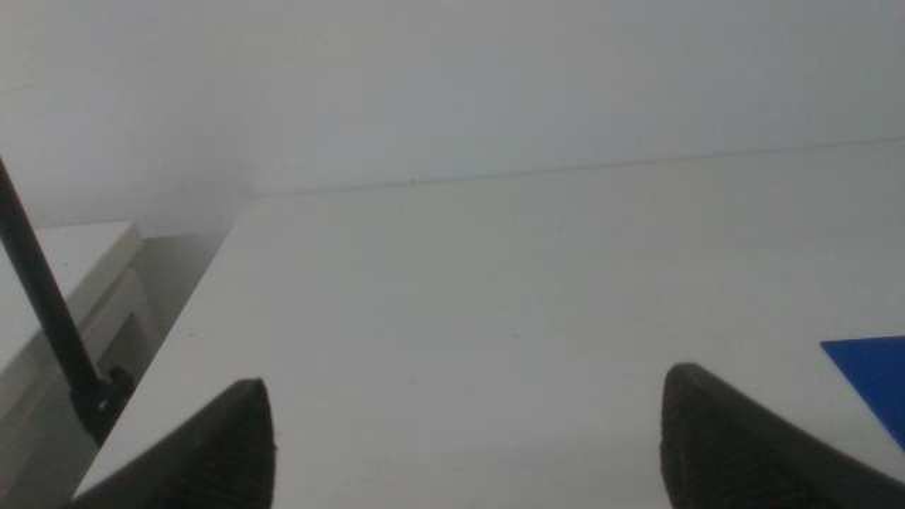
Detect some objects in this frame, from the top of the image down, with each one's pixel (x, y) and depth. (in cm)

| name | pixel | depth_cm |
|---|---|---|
| white cabinet | [118, 300] | 58.6 |
| blue mat | [874, 366] | 35.1 |
| black metal pole | [98, 403] | 45.1 |

